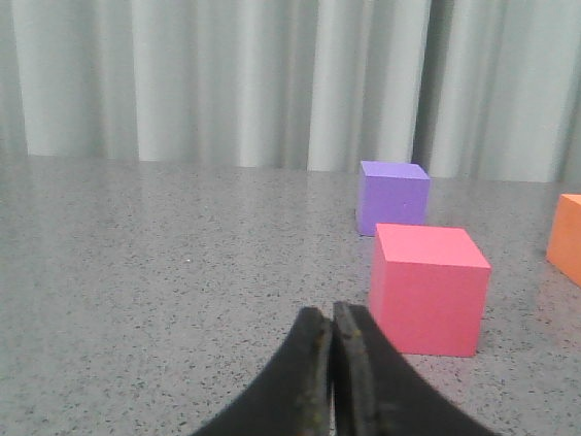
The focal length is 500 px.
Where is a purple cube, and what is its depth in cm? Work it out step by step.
Pixel: (392, 188)
Edge pixels: (358, 197), (426, 201)
Apparent span = √((426 − 358)² + (201 − 197)²) = 68 px
Real span ≈ 6.4 cm
Depth = focal length × real span ÷ apparent span = 500 × 6.4 ÷ 68 = 47.1 cm
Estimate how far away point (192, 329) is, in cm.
31.3
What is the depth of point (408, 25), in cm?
66.1
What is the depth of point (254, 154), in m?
0.703
